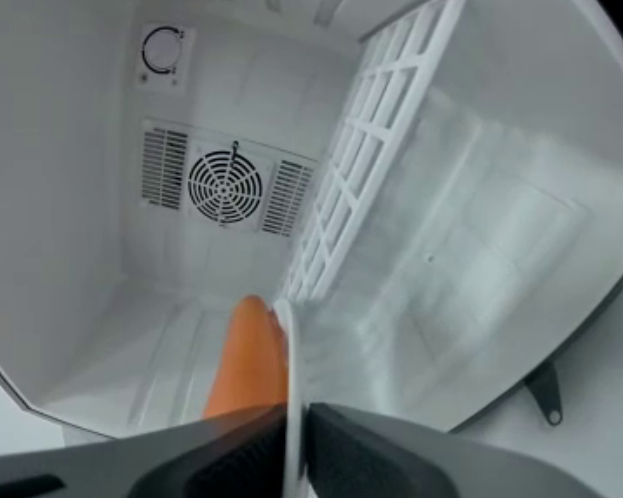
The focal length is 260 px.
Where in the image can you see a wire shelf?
[380,138]

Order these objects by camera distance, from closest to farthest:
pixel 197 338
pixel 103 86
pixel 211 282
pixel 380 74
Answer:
pixel 380 74 → pixel 103 86 → pixel 197 338 → pixel 211 282

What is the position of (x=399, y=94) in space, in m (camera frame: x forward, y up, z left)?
(0.115, 0.073, -0.041)

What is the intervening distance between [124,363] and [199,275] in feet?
0.48

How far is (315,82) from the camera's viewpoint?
9.32 inches

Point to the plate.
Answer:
(289, 399)

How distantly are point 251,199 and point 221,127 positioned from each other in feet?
0.27

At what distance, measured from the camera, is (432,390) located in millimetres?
242

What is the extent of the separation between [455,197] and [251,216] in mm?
234

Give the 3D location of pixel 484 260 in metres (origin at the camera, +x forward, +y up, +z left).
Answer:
(0.230, -0.007, -0.166)

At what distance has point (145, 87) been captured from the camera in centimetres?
22.0

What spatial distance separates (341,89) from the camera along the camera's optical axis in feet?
0.79

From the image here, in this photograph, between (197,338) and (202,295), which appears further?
(202,295)

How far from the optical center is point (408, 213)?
12.40 inches

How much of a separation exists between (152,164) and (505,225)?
1.188 feet

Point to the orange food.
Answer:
(244,364)

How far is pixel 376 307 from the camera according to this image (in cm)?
37.7

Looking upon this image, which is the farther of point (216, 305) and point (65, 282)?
point (216, 305)

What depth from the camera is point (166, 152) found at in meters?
0.26

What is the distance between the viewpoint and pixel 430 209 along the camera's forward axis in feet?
1.02
